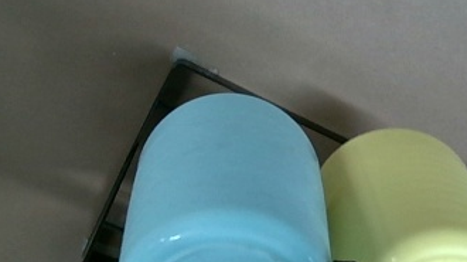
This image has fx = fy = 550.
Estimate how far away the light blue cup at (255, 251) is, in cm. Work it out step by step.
Real size: about 5.5 cm
Endpoints: (120, 251), (329, 251)
Apparent size = 329 - 120 = 209 px
Depth = focal length * real size / apparent size = 550 * 5.5 / 209 = 14.5 cm
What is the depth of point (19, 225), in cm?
32.0
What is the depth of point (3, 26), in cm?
29.4
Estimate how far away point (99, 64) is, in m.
0.303
